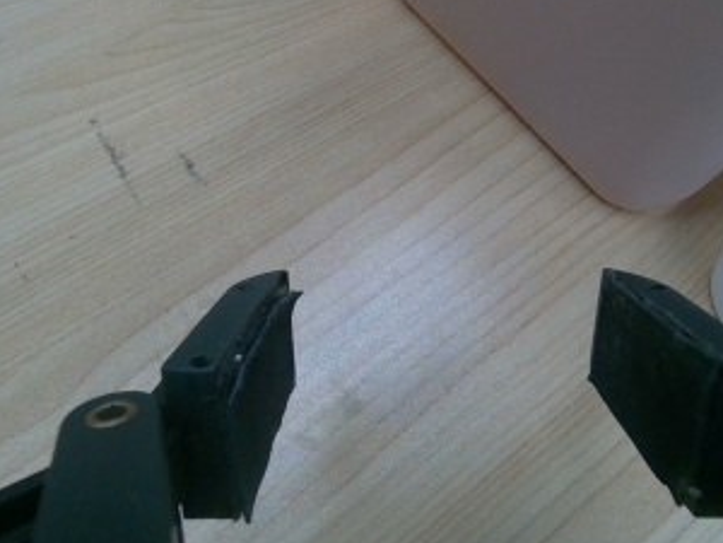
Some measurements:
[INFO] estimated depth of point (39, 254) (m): 0.177
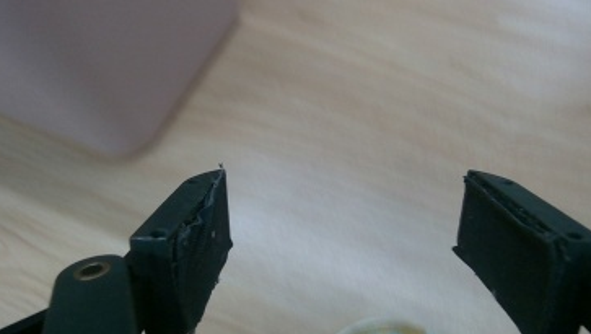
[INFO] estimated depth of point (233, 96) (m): 0.232
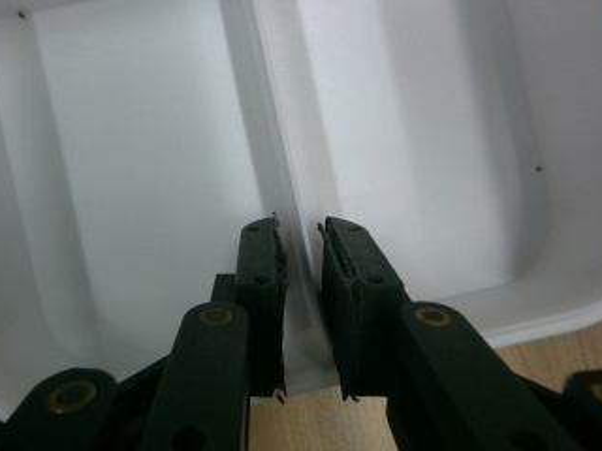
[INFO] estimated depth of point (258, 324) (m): 0.077
